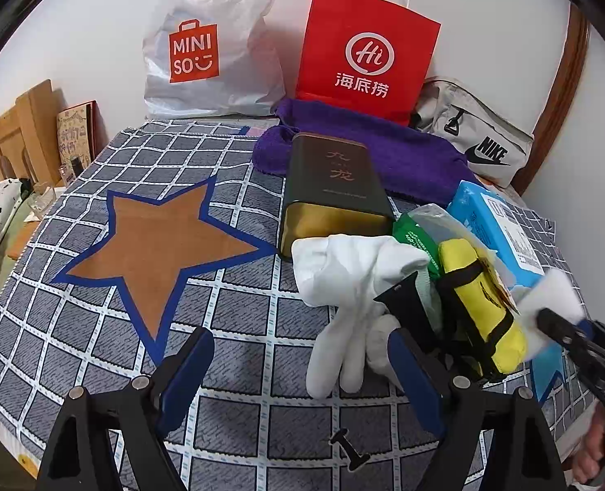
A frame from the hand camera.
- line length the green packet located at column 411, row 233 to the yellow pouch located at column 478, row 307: 0.071m
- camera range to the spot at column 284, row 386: 0.135m
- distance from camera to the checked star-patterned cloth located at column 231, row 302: 0.168m
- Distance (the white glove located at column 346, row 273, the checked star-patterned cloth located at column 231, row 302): 0.085m
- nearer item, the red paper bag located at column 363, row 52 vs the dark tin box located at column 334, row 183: The dark tin box
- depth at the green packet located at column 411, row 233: 0.168m
